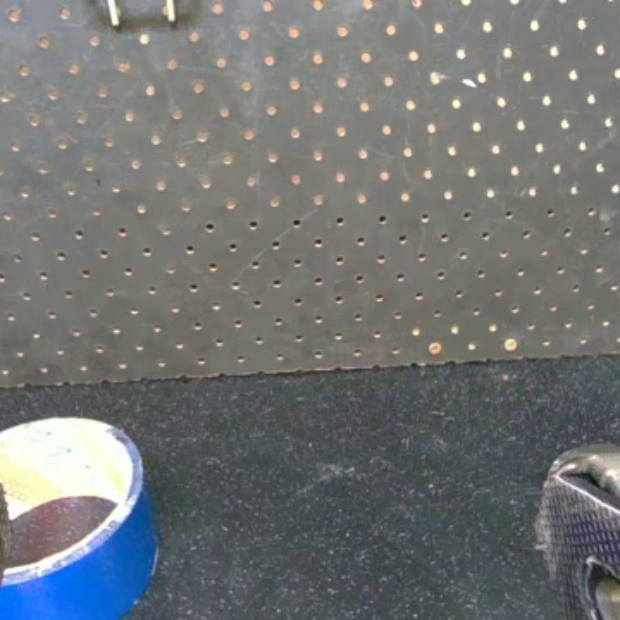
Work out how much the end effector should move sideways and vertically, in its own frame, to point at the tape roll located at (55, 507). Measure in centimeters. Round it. 12 to the left, 15 down
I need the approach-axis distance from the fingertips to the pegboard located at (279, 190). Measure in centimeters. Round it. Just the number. 24
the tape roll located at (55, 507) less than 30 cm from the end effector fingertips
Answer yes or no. yes
